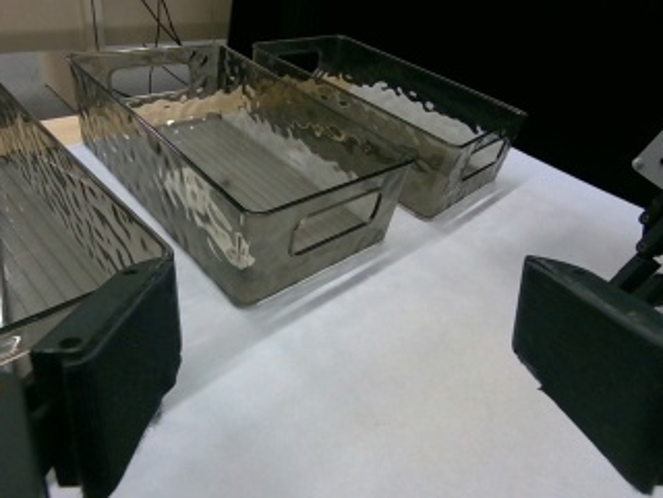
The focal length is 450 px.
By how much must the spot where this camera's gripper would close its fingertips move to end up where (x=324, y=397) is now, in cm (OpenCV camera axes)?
(-0.9, 7.5, 13.7)

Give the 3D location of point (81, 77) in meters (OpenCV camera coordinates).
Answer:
(-0.200, -0.137, 0.349)

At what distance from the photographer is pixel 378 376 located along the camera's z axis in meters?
0.269

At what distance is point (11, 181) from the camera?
1.096 ft

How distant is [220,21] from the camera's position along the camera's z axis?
1.910 meters

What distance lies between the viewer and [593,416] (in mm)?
77

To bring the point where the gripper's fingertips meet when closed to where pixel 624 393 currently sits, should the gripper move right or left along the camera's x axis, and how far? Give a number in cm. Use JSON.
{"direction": "right", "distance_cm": 4.0}

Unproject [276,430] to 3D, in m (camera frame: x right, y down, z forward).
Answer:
(-0.028, 0.093, 0.229)

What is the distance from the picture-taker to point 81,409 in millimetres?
64

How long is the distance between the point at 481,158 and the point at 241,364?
0.987 ft

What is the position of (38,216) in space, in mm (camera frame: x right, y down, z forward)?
(-209, -23, 310)

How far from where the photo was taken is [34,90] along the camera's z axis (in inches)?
65.18

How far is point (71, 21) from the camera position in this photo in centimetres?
147.5

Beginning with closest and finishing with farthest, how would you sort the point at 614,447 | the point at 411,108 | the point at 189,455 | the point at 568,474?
1. the point at 614,447
2. the point at 189,455
3. the point at 568,474
4. the point at 411,108

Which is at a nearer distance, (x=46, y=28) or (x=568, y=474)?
(x=568, y=474)

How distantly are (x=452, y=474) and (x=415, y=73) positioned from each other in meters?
0.438

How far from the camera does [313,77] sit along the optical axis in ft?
1.426

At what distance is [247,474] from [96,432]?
0.535 feet

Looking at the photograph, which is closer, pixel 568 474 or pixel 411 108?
pixel 568 474

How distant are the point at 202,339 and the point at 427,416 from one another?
0.137 metres

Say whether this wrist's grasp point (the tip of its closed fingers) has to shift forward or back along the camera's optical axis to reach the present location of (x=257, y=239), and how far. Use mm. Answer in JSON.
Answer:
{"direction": "forward", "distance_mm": 141}

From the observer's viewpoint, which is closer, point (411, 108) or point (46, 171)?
point (46, 171)

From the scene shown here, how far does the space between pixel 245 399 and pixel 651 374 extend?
206 mm

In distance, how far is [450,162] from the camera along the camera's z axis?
1.236ft

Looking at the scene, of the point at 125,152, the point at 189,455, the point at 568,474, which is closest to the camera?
the point at 189,455

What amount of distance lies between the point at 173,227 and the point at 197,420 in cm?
14.4

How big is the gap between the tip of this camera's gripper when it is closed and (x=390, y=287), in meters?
0.224
